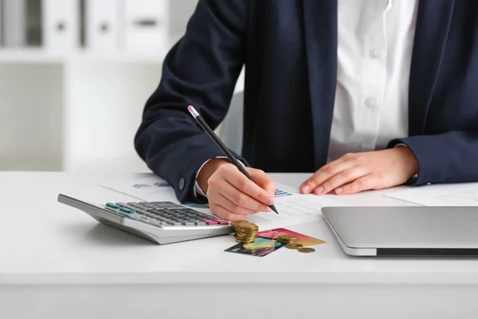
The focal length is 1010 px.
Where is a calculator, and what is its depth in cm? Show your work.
Location: (154, 219)
Edges: (58, 200), (232, 230)
Size in pixels = sqrt((232 - 58)^2 + (230 - 200)^2) = 177 px
Physical size: about 19.6 cm
Distance from the camera = focal length * physical size / size in pixels = 1010 * 19.6 / 177 = 111.8 cm
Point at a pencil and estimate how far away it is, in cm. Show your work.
Location: (222, 146)
Edges: (188, 106), (278, 214)
Size in pixels = sqrt((278 - 188)^2 + (214 - 106)^2) = 141 px
Physical size: about 17.2 cm
Distance from the camera = focal length * physical size / size in pixels = 1010 * 17.2 / 141 = 123.2 cm
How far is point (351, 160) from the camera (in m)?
1.465
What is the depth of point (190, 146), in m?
1.429
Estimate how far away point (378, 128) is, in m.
1.702
